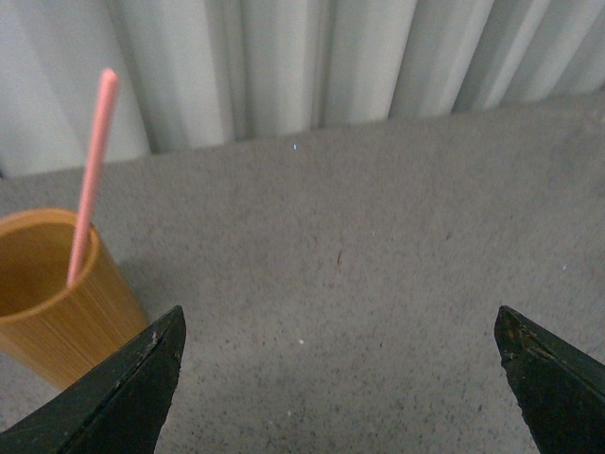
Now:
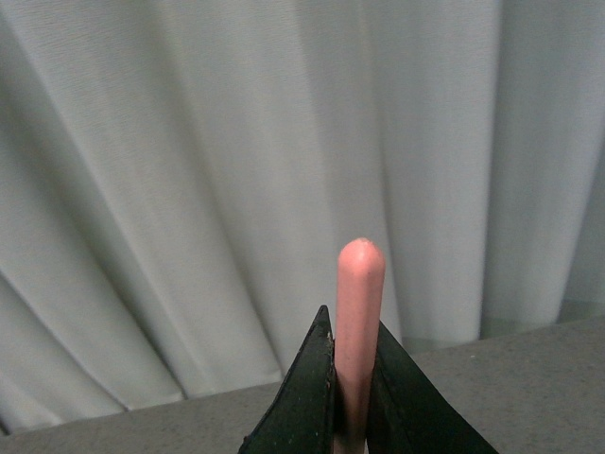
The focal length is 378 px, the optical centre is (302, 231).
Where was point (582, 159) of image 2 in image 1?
out of view
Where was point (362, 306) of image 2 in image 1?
moved
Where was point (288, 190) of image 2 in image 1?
out of view
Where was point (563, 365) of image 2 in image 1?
[295, 159]
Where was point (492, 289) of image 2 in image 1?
[250, 96]
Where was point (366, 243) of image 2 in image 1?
moved
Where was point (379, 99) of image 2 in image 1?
out of view
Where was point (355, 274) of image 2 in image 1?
moved
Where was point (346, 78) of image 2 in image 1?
out of view
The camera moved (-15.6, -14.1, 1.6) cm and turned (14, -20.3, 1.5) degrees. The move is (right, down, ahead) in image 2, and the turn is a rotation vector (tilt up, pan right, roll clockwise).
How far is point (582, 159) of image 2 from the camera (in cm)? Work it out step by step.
Same point in image 1: out of view, so can't triangulate
Estimated depth ≈ 38.1 cm
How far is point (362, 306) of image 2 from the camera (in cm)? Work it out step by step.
Same point in image 1: it moved, so can't triangulate
Estimated depth ≈ 7.2 cm
